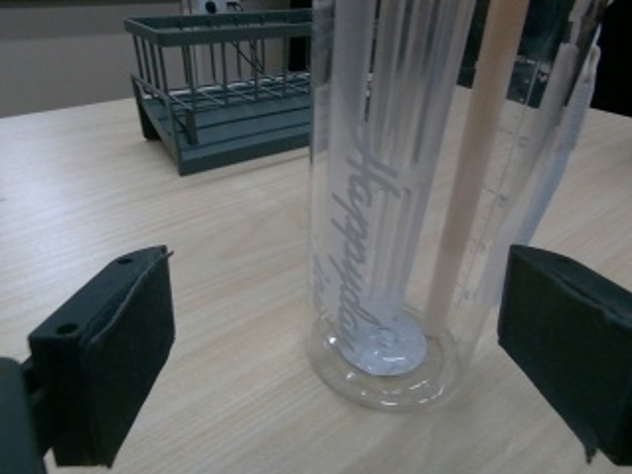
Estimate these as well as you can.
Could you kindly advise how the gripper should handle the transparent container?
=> Grip it gently around its sides and keep it upright so that its contents don't spill out.
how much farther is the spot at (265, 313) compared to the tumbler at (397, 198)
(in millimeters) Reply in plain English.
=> Seen from the camera, the spot at (265, 313) lies further off than the tumbler at (397, 198) by about 88 mm.
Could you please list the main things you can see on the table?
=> A clear container holding long items, and a wire rack
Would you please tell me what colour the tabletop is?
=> Light beige, like pale wood
